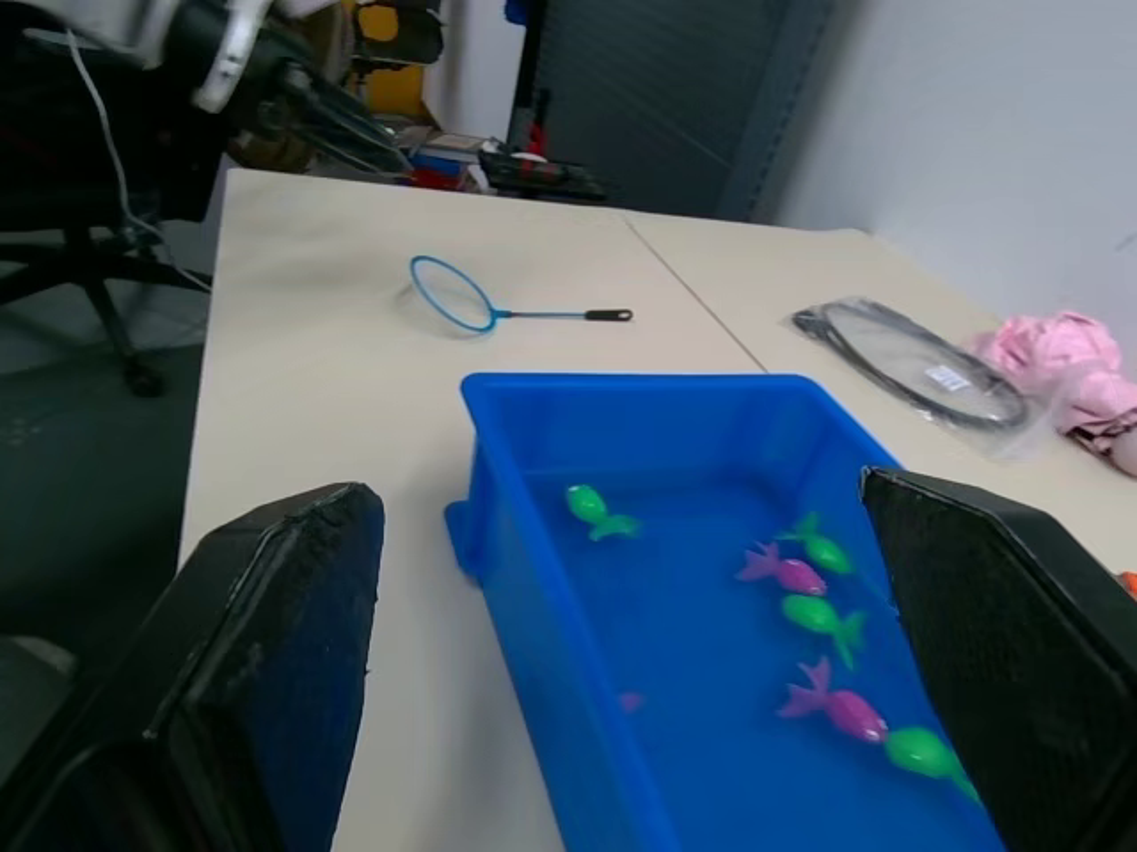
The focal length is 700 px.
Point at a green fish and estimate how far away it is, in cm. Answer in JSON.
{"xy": [807, 611], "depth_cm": 31.2}
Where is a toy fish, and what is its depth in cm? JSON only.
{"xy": [795, 575], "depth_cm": 33.2}
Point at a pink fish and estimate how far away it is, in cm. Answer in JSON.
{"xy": [850, 714], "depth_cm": 27.6}
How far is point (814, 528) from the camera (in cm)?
36.2
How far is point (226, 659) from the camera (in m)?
0.057
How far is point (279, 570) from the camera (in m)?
0.067
